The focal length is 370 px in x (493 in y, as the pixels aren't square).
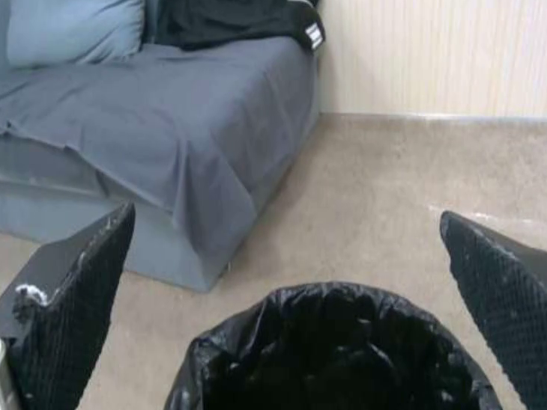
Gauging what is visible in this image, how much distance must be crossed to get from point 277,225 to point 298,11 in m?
0.499

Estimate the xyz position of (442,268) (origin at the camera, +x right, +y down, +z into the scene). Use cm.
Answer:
(33.7, 9.6, 76.2)

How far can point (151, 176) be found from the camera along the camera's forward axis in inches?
26.43

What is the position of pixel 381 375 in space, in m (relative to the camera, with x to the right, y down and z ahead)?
(0.107, 0.128, 0.375)

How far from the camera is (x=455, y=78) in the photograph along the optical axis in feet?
3.760

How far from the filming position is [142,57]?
3.689 ft

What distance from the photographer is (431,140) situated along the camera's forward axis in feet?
3.630

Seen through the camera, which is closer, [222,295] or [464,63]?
[222,295]

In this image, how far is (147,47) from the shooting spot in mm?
1192

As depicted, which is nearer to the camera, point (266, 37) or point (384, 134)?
point (266, 37)

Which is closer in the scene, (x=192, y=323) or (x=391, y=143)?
(x=192, y=323)

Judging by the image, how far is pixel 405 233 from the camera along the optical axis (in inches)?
33.29

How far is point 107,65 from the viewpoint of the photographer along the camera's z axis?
111.3 cm

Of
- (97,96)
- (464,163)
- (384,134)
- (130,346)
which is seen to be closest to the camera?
(130,346)

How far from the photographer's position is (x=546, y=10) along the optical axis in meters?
1.002

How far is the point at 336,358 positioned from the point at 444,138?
867 mm

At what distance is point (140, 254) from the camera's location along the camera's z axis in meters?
0.836

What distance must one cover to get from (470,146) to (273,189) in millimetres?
547

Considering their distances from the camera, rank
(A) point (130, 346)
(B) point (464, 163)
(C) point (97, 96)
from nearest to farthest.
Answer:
(A) point (130, 346) → (C) point (97, 96) → (B) point (464, 163)

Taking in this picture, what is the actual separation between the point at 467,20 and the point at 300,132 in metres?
0.522

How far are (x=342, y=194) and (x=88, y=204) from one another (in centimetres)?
63.2

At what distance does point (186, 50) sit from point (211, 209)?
21.72 inches

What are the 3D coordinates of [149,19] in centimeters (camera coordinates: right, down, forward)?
(-43.6, -49.2, 127.1)
